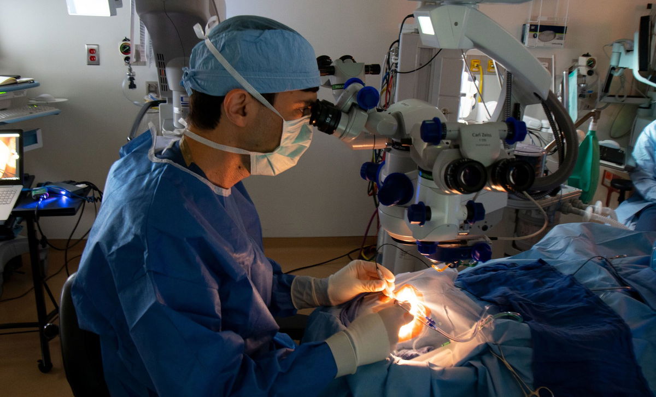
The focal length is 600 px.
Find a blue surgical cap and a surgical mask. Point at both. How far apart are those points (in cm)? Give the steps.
Blue surgical cap: pixel (252, 58), depth ≈ 104.2 cm
Surgical mask: pixel (288, 137), depth ≈ 110.9 cm
Gap across the image ≈ 14.1 cm
Depth gap = 110.9 − 104.2 = 6.7 cm
Distance = √(gap across the image² + depth gap²) = √(14.1² + 6.7²) = 15.6 cm
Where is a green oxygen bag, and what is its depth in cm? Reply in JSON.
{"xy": [587, 165], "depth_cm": 179.2}
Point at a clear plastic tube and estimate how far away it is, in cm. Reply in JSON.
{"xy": [469, 332], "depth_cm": 115.6}
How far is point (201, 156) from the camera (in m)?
1.099
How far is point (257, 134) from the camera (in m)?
1.091
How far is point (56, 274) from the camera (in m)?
2.451
